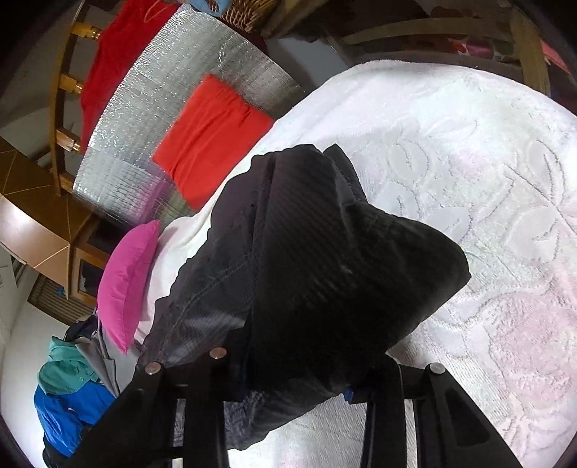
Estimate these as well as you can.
The 3D distance between the spot at (131, 122) and the spot at (442, 354) comes to 104 cm.
Between the spot at (196, 116) and the spot at (457, 217), the one more in the foreground is the spot at (457, 217).
Between the spot at (390, 136) and the spot at (465, 187), the one lying at greater depth is the spot at (390, 136).
In this image, the depth of the spot at (442, 354) is roughly 10 cm.
In the real scene, the spot at (465, 187) and the spot at (390, 136) are separated by 11 cm, point to point.
Looking through the camera, the spot at (131, 122) is about 58 cm away.
Measured from the camera, the spot at (320, 68) is 66 cm away.
The spot at (196, 116) and the spot at (320, 68) are 52 cm apart.
